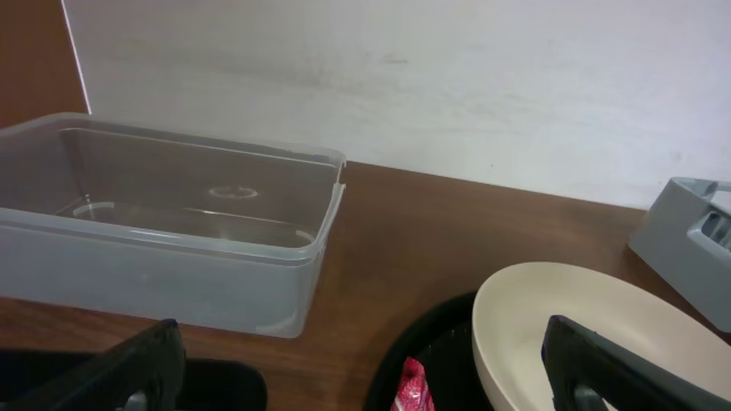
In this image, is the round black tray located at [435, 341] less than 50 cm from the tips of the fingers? yes
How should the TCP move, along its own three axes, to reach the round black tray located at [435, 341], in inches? The fingertips will meet the round black tray located at [435, 341] after a gripper-frame move of 2.3 in to the right, 6.5 in down and 6.2 in forward.
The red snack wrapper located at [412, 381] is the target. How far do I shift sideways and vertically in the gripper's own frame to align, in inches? Go 1.2 in to the right and 5.5 in down.
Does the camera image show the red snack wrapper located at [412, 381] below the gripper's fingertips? Yes.
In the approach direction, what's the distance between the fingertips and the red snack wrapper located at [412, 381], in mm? Around 98 mm to go.
